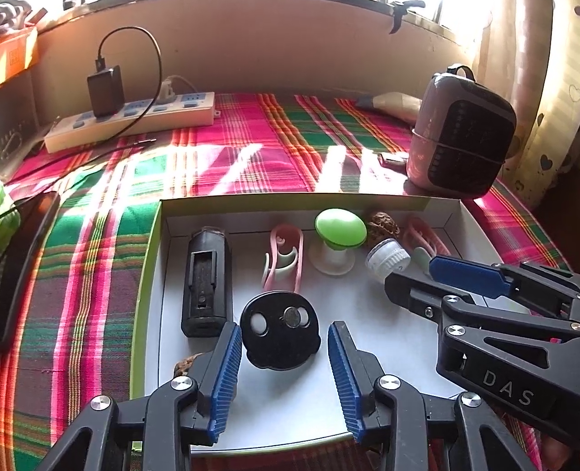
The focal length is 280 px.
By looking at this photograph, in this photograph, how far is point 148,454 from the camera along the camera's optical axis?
0.140ft

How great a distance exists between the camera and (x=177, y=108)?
30.5 cm

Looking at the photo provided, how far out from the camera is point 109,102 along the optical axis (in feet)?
0.924

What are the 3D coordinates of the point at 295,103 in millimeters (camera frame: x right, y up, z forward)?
(10, 214, 417)

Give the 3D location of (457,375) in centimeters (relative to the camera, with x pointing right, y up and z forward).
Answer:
(5.9, -4.7, 7.5)

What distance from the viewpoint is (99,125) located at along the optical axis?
27.9 cm

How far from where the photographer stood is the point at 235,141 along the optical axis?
0.299 m

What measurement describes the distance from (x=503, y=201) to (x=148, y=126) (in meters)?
0.491

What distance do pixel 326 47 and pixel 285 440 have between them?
552 mm

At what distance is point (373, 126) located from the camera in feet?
1.293

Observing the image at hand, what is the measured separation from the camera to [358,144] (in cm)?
33.6

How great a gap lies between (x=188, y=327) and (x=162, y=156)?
0.668 ft

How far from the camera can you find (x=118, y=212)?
20.0 cm

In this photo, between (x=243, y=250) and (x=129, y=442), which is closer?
(x=129, y=442)

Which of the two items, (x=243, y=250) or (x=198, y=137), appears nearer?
(x=243, y=250)

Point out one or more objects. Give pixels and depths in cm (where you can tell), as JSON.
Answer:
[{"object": "dark phone", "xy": [9, 268]}, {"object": "power strip", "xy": [131, 126], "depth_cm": 28.9}, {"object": "shallow white box", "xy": [285, 412], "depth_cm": 11.8}, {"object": "green-topped knob", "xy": [340, 230], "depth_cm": 16.8}, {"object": "black disc", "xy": [280, 336], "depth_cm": 12.8}]

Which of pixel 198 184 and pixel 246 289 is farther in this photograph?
pixel 198 184

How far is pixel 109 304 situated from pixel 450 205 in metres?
0.271
